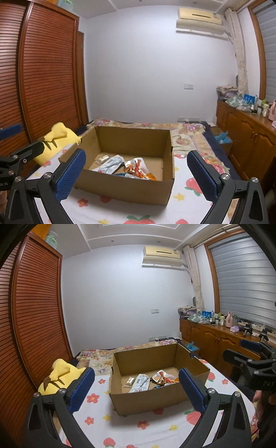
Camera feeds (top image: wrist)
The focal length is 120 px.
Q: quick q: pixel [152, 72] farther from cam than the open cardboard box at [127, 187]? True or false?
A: true
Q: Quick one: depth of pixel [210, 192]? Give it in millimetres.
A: 60 millimetres
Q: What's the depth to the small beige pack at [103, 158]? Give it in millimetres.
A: 439 millimetres
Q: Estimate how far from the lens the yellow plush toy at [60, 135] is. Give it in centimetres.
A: 70.9 centimetres
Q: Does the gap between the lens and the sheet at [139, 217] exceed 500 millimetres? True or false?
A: false
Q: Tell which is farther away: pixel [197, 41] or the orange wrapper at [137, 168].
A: pixel [197, 41]
